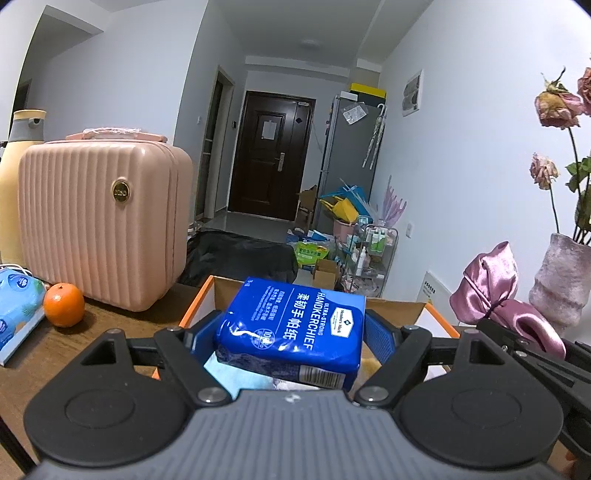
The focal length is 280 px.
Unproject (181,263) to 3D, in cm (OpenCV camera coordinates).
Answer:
(-18.3, 2.7, 42.5)

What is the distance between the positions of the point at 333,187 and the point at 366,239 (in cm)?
112.1

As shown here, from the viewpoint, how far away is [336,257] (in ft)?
8.157

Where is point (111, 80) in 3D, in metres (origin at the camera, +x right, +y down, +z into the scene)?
(-1.941, -1.769, 2.059)

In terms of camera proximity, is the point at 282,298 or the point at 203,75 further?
the point at 203,75

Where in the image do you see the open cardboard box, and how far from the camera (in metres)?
(207, 292), 0.332 metres

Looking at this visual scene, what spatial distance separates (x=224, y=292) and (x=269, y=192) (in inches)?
174.13

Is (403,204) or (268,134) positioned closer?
(403,204)

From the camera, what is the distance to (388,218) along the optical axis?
7.027ft

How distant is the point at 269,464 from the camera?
38mm

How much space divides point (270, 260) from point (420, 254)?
89.8 centimetres

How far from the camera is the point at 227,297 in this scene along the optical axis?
0.374 meters

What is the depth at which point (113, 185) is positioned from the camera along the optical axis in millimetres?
279

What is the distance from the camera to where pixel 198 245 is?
3.863 ft

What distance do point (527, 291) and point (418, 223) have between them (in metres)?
1.003

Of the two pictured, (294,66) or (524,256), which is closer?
(524,256)

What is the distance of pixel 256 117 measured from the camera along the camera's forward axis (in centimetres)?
428.8

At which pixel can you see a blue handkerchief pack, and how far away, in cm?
[296,329], 12.5 cm

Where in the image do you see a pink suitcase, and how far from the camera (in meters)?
(100, 225), 0.293 meters

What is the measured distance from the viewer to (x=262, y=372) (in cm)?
12.0
